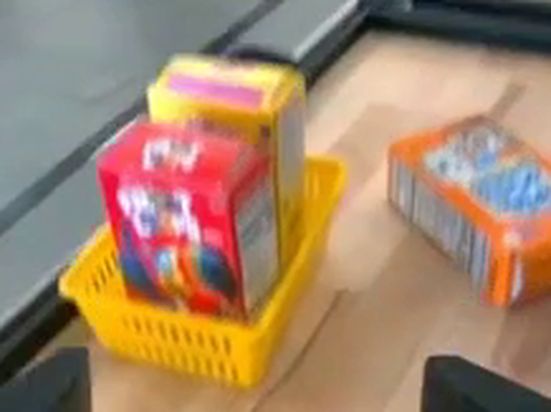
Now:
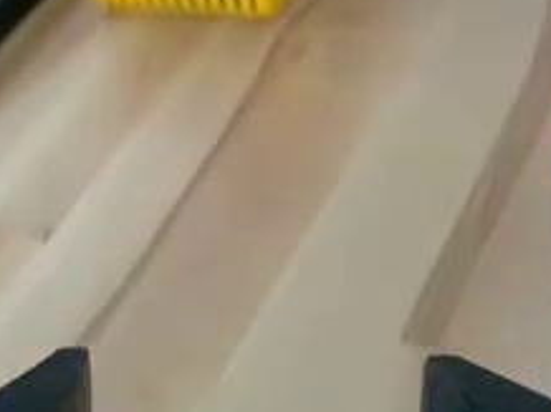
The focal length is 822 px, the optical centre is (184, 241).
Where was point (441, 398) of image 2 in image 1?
on the gripper
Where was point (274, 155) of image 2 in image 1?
out of view
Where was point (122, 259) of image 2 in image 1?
out of view
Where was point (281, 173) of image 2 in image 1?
out of view
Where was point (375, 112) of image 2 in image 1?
out of view
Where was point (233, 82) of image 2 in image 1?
out of view
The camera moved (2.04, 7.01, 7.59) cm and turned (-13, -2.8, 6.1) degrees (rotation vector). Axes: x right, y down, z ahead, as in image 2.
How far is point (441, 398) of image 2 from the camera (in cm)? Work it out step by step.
Match in image 1: it moves with the camera, so can't triangulate
Depth: about 10.0 cm
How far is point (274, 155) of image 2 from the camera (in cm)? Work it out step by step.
Match in image 1: out of view, so can't triangulate
Depth: about 30.5 cm
